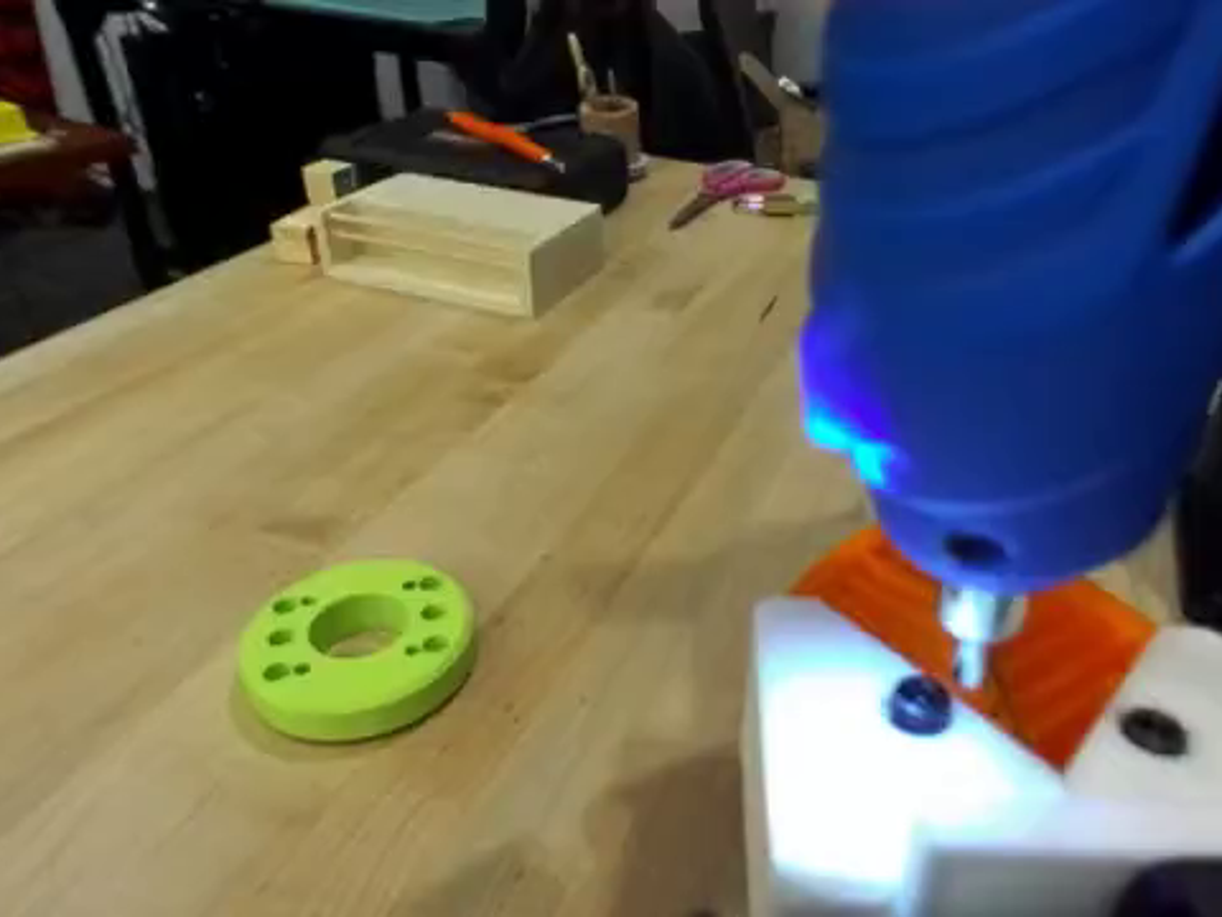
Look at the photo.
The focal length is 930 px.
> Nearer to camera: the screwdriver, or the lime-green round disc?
The screwdriver
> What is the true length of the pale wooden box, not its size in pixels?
0.212 metres
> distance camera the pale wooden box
0.678 metres
